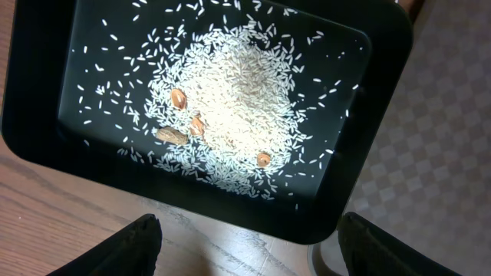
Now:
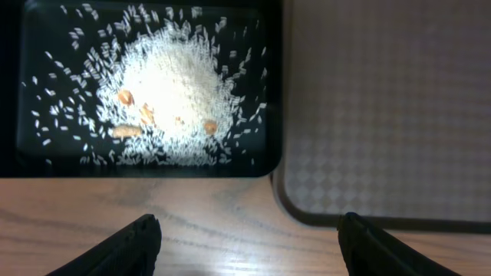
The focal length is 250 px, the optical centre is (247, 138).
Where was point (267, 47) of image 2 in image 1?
[359, 85]
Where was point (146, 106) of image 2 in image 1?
[198, 116]
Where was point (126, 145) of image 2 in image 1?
[168, 150]
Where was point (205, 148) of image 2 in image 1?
[251, 178]
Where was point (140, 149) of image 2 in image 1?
[181, 159]
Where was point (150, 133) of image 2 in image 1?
[196, 145]
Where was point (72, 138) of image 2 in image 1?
[113, 126]
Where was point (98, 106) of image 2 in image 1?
[147, 100]
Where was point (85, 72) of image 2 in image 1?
[141, 57]
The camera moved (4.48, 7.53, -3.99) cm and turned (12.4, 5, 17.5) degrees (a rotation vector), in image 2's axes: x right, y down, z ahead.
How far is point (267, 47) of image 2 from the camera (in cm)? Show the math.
Match in image 1: (359, 85)
Lens distortion: small
Without the rotation = (359, 85) rotated by (-12.4, -5, -17.5) degrees = (319, 114)
Shift in y = 114 − 47 = 67 px
Pixels from centre = 114 − 138 = -24 px
Depth = (focal length × move down − pixels from centre × move ahead) ÷ shift = (250 × 7.53 − (-24) × (-3.99)) ÷ 67 = (1882.5 − 95.76) ÷ 67 = 1786.74 ÷ 67 = 26.7 cm
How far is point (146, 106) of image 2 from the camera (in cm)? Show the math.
Match in image 1: (198, 116)
Lens distortion: small
Without the rotation = (198, 116) rotated by (-12.4, -5, -17.5) degrees = (178, 189)
Shift in y = 189 − 106 = 83 px
Pixels from centre = 189 − 138 = 51 px
Depth = (focal length × move down − pixels from centre × move ahead) ÷ shift = (250 × 7.53 − 51 × (-3.99)) ÷ 83 = (1882.5 − (-203.49)) ÷ 83 = 2085.99 ÷ 83 = 25.1 cm
